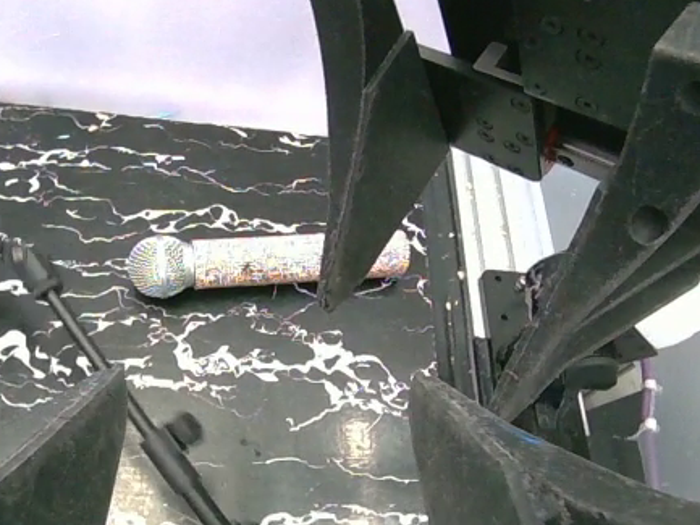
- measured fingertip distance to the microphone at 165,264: 36 centimeters
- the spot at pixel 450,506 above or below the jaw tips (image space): below
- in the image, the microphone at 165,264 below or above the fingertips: above
